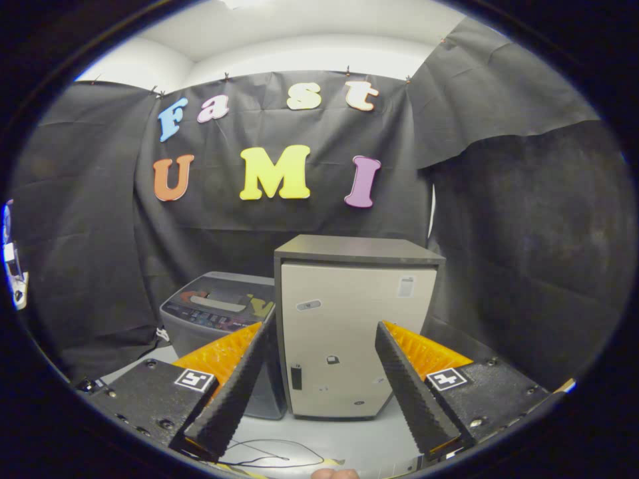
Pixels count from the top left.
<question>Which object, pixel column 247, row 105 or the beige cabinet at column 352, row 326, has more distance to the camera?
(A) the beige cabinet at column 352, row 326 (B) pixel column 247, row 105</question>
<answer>(B) pixel column 247, row 105</answer>
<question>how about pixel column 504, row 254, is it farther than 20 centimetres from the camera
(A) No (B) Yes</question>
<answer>(B) Yes</answer>
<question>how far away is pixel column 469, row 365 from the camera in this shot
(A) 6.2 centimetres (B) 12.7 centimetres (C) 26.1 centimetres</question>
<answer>(A) 6.2 centimetres</answer>
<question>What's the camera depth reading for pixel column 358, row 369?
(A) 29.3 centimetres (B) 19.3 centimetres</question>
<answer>(B) 19.3 centimetres</answer>
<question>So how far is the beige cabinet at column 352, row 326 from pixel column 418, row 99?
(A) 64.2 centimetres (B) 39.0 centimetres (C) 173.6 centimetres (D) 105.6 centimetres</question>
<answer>(A) 64.2 centimetres</answer>
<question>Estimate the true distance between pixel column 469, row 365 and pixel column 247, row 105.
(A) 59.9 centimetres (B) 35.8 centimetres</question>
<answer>(A) 59.9 centimetres</answer>
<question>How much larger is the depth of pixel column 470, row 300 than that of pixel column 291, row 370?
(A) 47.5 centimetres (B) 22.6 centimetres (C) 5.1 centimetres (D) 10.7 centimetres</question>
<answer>(B) 22.6 centimetres</answer>
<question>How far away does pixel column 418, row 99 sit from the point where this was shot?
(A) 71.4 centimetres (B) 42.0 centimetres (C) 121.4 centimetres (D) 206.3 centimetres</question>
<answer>(B) 42.0 centimetres</answer>
